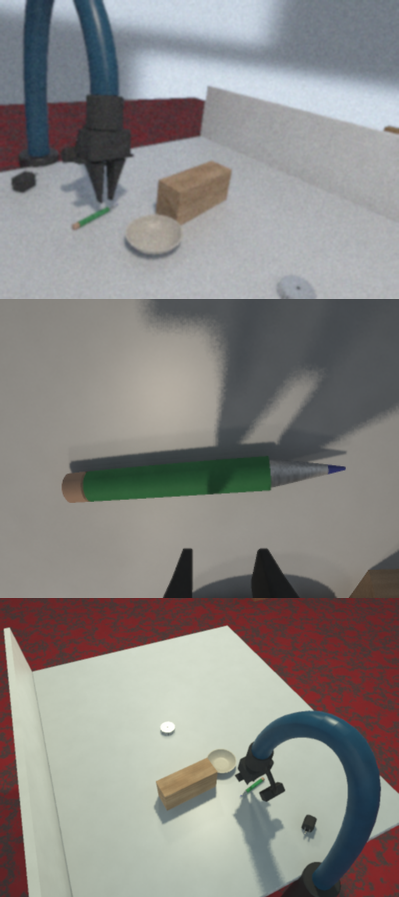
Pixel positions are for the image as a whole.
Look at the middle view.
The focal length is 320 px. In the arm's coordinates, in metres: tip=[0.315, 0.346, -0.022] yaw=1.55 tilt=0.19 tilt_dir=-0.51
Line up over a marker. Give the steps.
Marker: at (189, 479)
Going straight down, the gripper lands at: (225, 486)
Error right in the picture: about -0.012 m
Error up in the picture: about 0.011 m
Picture right, in the arm's axes = (cos(yaw), sin(yaw)) = (cos(1.55), sin(1.55)) = (0.021, 1.000)
Picture up, in the arm's axes = (-sin(yaw), cos(yaw)) = (-1.000, 0.021)
Move = error right * picture right + error up * picture up = -0.012 * (0.021, 1.000) + 0.011 * (-1.000, 0.021) = (-0.011, -0.012) m
New position = tip + move = (0.315, 0.346) + (-0.011, -0.012) = (0.304, 0.334) m
Length of the move = sqrt((-0.011)^2 + (-0.012)^2) = 0.016 m
Lined up to begin with (within 0.02 m)? 0.016 < 0.02, so yes
